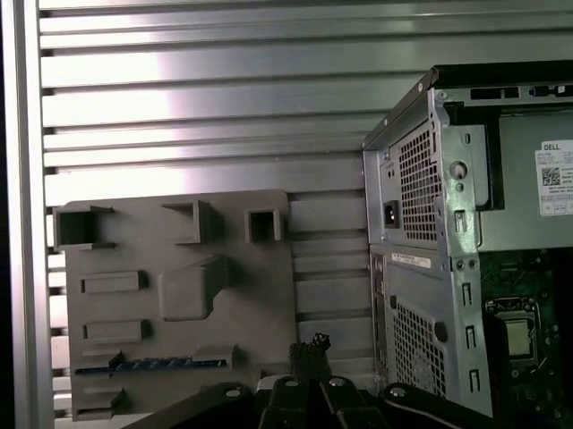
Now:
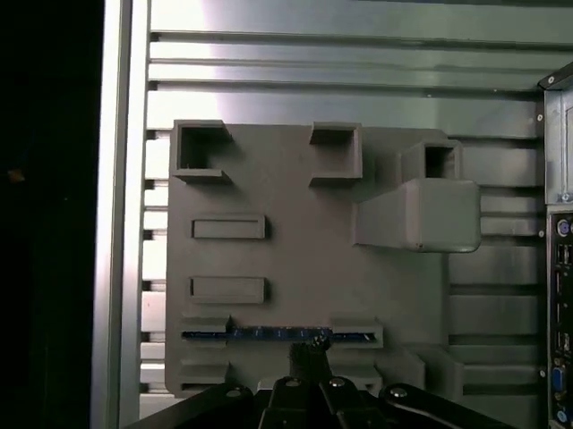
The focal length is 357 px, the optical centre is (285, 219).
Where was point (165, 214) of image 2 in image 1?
[64, 274]
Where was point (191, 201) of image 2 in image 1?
[81, 264]
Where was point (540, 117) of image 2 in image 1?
[362, 172]
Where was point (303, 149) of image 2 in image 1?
[167, 215]
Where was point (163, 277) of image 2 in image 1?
[66, 325]
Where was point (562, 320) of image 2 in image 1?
[379, 339]
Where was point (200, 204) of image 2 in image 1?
[90, 264]
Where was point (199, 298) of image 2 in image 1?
[91, 341]
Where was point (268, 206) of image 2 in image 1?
[142, 263]
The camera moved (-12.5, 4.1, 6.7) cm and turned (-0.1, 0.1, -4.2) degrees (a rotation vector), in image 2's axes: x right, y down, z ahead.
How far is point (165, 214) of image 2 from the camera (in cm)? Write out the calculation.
In image 1: (64, 274)
Lens distortion: small
Corrected for the turn = (64, 274) rotated by (0.1, -0.1, 4.2) degrees = (60, 257)
Shift in x = 60 - 165 = -105 px
Pixels from centre = 60 - 285 = -225 px
Depth = (focal length * move right - pixels from centre * move ahead) / shift = (357 * (-12.5) - (-225) * 6.7) / (-105) = (-4462.5 - (-1507.5)) / (-105) = -2955 / (-105) = 28.1 cm
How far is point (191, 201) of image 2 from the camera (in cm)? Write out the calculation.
In image 1: (81, 264)
Lens distortion: small
Corrected for the turn = (81, 264) rotated by (0.1, -0.1, 4.2) degrees = (77, 248)
Shift in x = 77 - 191 = -114 px
Pixels from centre = 77 - 285 = -208 px
Depth = (focal length * move right - pixels from centre * move ahead) / shift = (357 * (-12.5) - (-208) * 6.7) / (-114) = (-4462.5 - (-1393.6)) / (-114) = -3068.9 / (-114) = 26.9 cm
